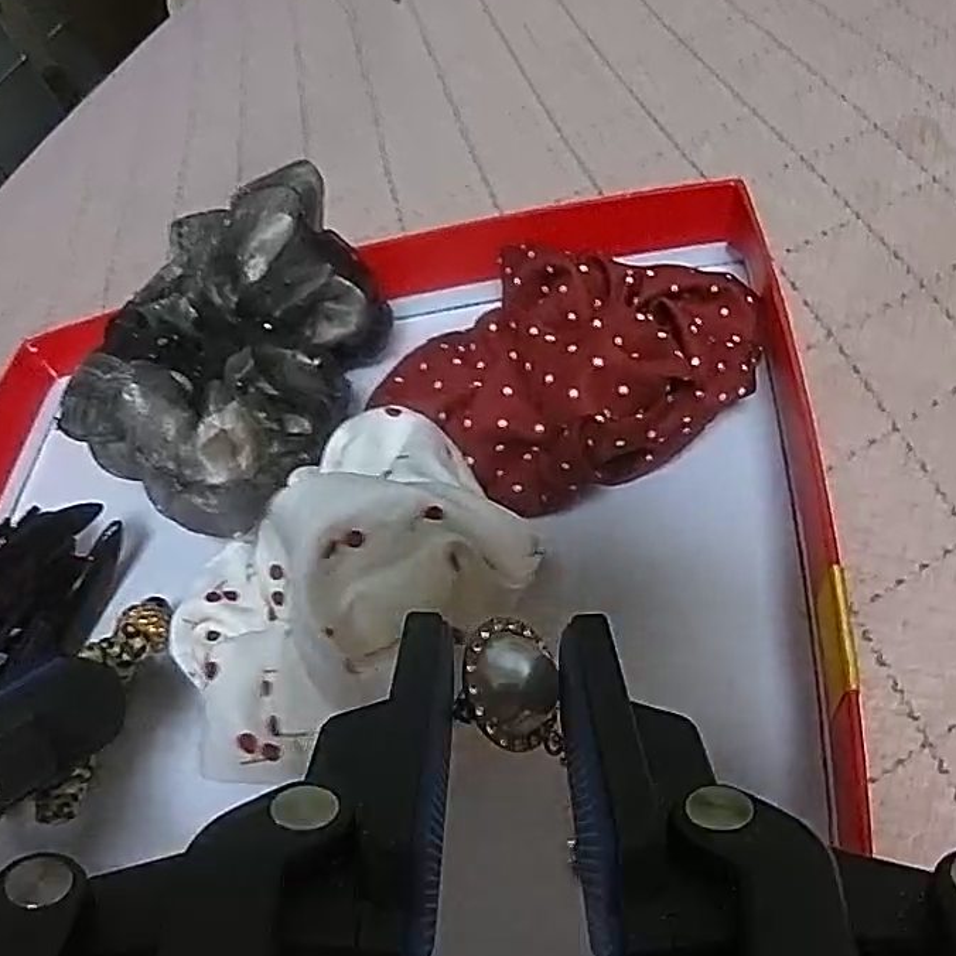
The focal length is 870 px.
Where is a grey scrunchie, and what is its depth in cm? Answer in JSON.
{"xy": [229, 359], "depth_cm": 22.2}
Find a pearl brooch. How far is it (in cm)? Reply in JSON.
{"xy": [508, 678], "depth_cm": 12.2}
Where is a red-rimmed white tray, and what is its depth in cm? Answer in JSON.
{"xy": [796, 432], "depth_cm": 18.3}
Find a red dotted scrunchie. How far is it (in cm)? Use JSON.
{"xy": [583, 374], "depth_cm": 18.4}
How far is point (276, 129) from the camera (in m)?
0.409
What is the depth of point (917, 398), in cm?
20.4
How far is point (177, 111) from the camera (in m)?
0.472
